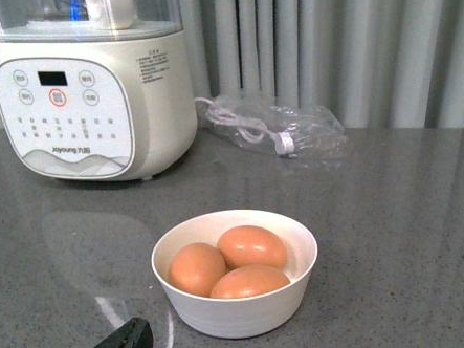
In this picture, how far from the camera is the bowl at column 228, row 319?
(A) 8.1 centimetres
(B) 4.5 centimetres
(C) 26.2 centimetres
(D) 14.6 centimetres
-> C
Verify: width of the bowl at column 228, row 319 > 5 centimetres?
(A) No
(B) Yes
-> B
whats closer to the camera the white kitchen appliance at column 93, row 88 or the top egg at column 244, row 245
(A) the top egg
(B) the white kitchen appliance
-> A
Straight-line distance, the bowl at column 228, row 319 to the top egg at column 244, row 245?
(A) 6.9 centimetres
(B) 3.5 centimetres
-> A
